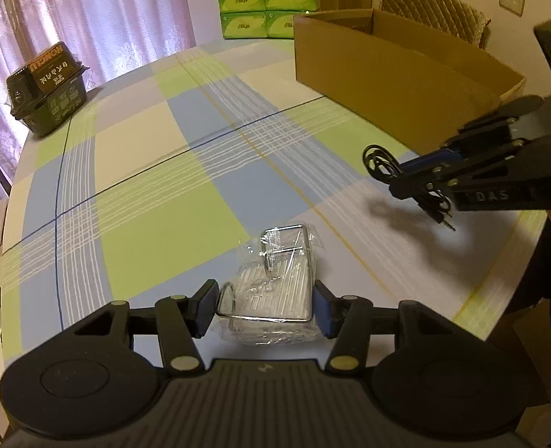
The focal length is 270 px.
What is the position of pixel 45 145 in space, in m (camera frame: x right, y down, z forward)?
(-0.470, -0.159, 0.393)

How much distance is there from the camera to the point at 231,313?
139mm

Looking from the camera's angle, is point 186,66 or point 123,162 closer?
point 123,162

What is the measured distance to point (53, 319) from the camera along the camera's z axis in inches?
7.91

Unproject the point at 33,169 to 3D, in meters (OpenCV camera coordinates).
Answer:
(-0.455, -0.101, 0.352)

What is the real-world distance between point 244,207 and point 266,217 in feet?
0.09

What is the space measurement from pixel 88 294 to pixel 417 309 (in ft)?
0.91

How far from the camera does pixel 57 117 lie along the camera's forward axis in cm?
41.3

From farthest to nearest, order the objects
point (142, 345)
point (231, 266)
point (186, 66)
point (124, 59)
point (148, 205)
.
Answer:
point (124, 59) → point (186, 66) → point (148, 205) → point (231, 266) → point (142, 345)

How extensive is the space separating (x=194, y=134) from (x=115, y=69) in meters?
1.31

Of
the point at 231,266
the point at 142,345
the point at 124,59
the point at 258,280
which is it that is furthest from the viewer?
the point at 124,59

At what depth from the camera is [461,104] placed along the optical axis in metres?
0.21

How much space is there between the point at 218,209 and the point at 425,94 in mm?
266

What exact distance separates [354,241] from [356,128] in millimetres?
185

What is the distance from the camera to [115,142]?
36.5 cm

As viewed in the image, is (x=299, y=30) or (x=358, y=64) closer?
(x=358, y=64)

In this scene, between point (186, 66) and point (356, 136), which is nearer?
point (356, 136)

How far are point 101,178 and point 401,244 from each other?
0.38 m

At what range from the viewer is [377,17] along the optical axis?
15.82 inches

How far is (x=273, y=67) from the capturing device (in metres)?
0.48

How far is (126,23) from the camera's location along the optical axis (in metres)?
0.97

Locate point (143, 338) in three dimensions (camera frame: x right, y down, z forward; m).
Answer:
(-0.109, 0.096, 0.194)

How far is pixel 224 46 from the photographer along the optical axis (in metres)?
0.59
